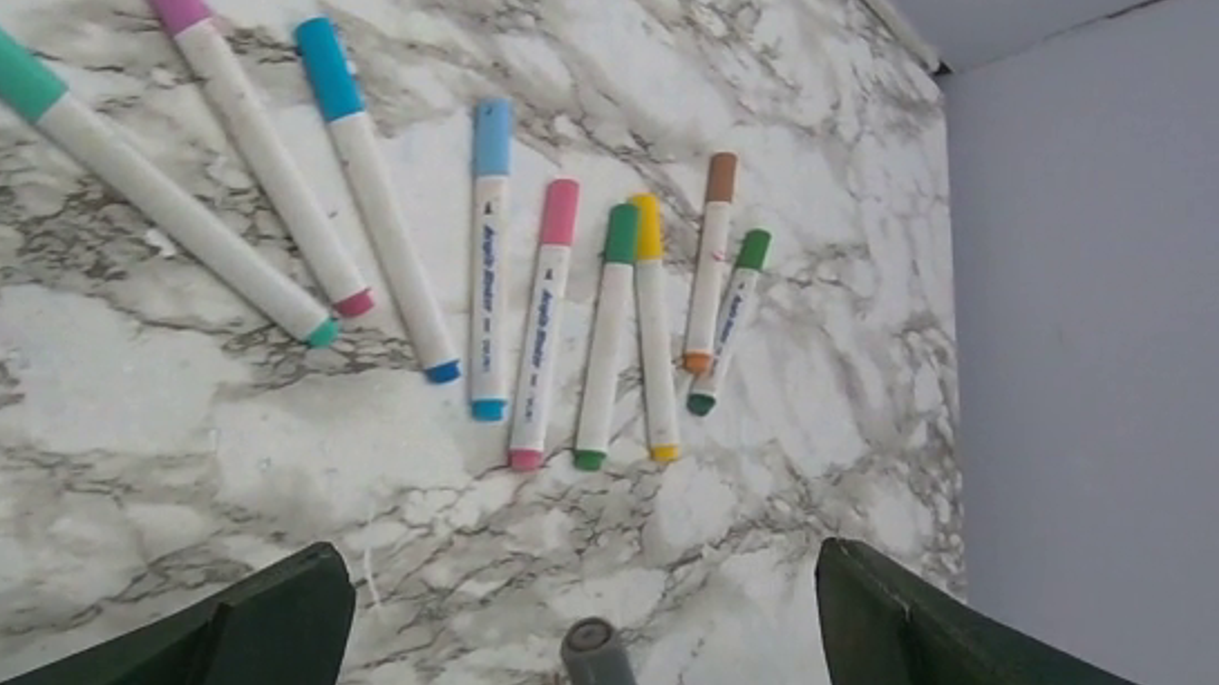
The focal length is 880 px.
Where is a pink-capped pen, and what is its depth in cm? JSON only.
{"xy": [562, 193], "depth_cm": 36.1}
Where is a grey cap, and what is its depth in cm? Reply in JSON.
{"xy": [593, 652], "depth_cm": 16.7}
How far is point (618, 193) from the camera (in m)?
0.402
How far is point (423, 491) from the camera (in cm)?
30.7
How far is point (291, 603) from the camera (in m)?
0.123
